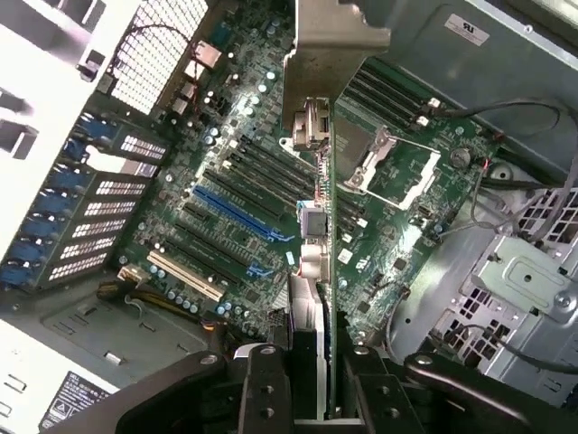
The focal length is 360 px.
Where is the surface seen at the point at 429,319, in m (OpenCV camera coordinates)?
(0.155, 0.107, 0.387)

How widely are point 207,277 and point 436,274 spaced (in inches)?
9.65

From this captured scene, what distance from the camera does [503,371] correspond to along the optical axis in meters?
0.294

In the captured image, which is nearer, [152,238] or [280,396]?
[280,396]

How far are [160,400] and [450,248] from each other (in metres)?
0.358

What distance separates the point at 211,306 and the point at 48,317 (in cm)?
15.1

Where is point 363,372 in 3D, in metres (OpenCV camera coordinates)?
(0.021, 0.041, 0.096)

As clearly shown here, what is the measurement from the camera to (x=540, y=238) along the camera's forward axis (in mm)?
296

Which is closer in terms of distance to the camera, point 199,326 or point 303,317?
point 303,317

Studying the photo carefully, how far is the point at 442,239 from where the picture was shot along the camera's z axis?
37.1cm

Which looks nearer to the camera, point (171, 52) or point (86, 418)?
point (86, 418)

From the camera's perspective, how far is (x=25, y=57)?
0.379 meters

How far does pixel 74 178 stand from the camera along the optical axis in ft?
0.835

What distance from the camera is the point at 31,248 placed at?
0.255 m

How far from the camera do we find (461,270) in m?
0.382

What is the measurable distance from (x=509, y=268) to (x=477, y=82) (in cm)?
15.7

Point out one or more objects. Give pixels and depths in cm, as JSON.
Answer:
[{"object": "green motherboard", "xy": [253, 181], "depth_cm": 35.7}]

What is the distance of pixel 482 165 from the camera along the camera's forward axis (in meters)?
0.352
